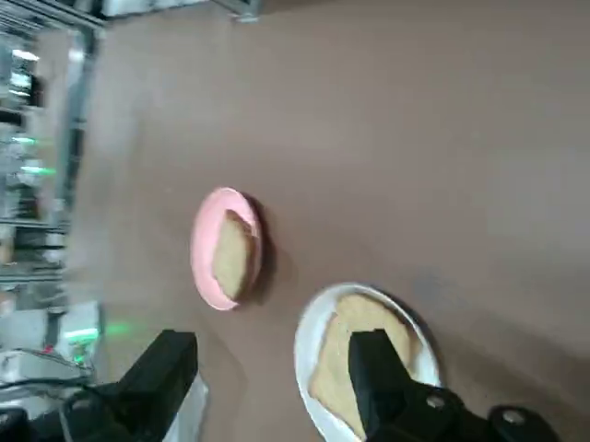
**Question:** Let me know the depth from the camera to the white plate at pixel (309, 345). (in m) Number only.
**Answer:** 0.434

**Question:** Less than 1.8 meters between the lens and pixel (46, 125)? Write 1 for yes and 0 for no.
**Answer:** 0

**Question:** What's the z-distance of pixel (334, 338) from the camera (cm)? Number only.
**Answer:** 39.4

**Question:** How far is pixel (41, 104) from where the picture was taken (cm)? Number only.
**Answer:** 310.0

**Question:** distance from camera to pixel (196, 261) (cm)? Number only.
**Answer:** 64.9

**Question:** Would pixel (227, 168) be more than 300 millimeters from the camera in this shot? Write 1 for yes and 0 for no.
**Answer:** 1

